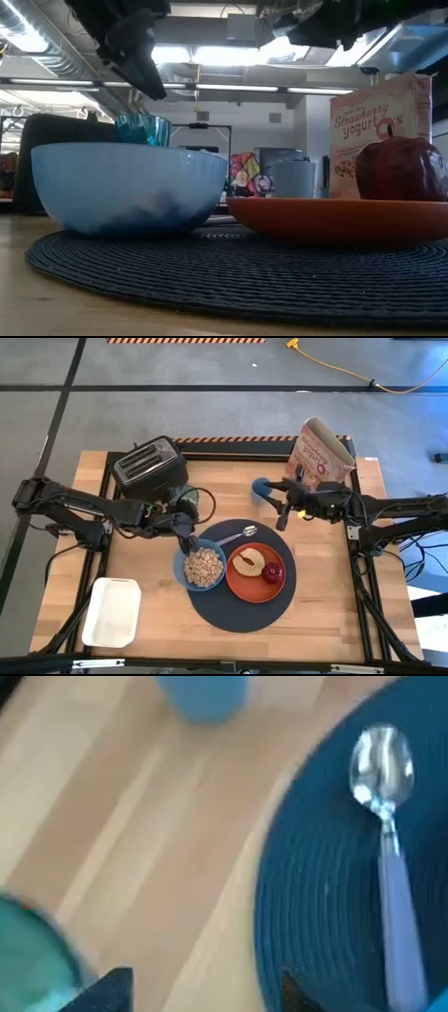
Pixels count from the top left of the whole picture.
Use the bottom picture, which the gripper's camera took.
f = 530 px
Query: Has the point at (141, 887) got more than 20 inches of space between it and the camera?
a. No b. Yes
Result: a
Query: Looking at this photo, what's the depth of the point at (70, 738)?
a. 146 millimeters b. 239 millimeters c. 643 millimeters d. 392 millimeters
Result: d
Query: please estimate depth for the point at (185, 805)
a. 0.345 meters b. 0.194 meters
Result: a
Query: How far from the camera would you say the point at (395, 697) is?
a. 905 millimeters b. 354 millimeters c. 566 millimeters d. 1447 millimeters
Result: b
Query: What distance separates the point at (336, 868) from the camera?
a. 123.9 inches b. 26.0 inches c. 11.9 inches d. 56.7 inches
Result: c
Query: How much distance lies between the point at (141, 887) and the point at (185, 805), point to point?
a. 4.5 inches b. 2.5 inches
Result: b
